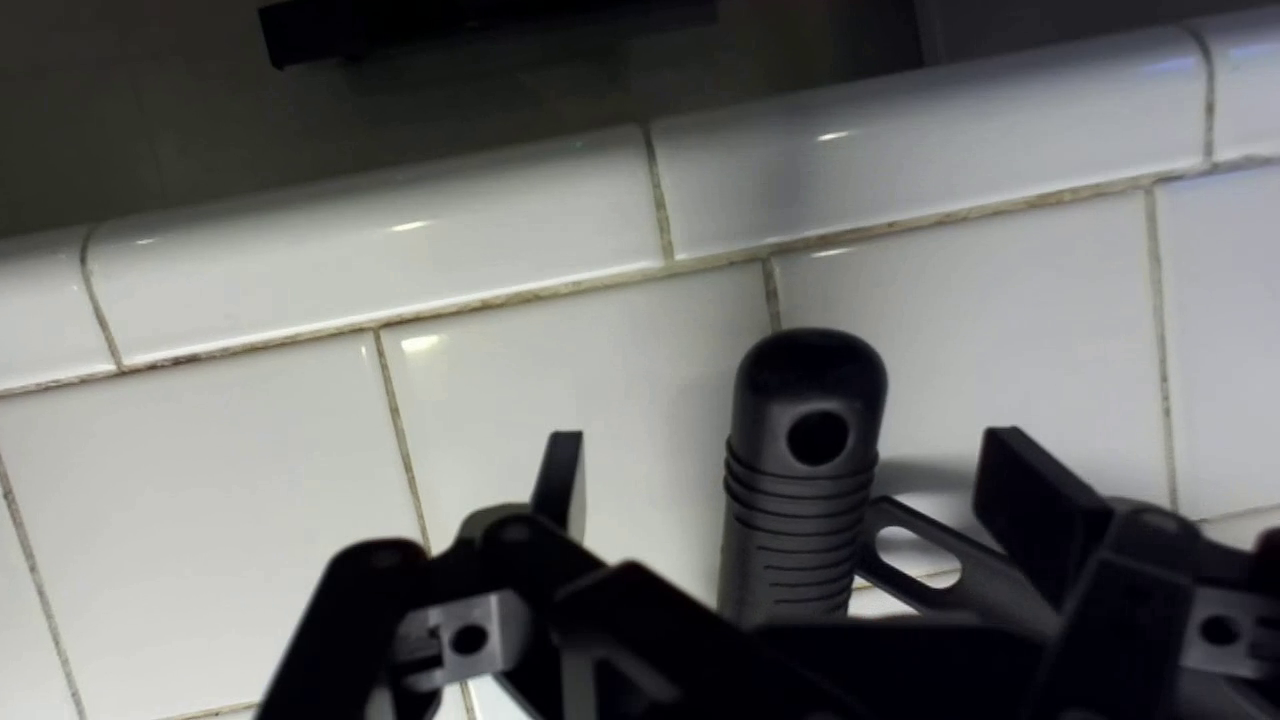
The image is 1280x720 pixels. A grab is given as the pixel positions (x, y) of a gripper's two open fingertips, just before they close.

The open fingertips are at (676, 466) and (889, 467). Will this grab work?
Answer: Yes

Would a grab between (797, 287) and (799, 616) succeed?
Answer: Yes

